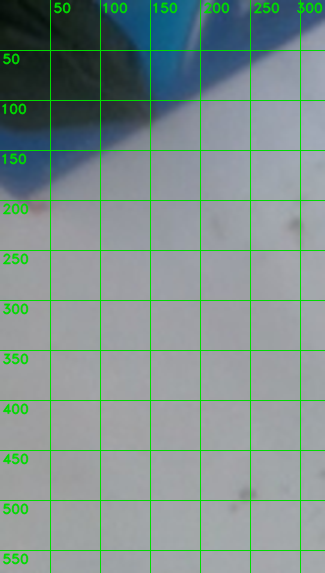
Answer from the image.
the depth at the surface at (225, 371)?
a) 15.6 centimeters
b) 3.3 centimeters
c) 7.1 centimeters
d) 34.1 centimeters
d)
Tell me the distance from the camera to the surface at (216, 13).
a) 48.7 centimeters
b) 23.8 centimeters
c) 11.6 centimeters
b)
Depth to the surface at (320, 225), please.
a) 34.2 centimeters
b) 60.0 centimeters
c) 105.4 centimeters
a)
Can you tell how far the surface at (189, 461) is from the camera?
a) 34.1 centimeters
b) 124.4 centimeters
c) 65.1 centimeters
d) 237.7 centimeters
a)
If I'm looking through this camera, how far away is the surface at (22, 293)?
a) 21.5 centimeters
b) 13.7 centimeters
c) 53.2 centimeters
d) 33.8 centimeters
d)
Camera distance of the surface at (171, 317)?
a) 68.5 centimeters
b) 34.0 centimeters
b)
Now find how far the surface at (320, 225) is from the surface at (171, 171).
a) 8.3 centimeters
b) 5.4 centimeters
a)
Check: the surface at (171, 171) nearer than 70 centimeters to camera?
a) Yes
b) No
a)
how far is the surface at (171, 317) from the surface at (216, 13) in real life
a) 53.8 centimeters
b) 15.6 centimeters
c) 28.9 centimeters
b)
